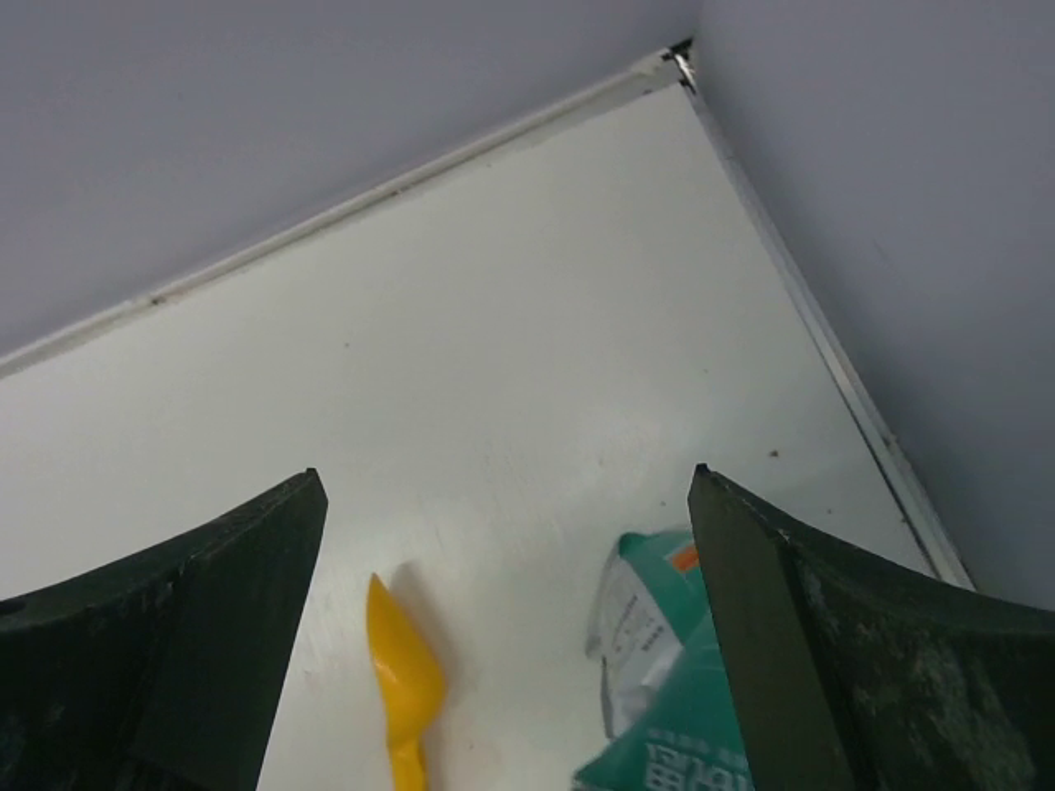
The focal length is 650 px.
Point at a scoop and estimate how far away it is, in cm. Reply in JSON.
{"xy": [412, 683], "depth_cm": 45.1}
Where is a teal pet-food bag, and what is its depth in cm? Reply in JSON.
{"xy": [671, 729], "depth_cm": 21.0}
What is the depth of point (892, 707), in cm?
6.7
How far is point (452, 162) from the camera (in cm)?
56.9
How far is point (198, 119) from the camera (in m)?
0.428
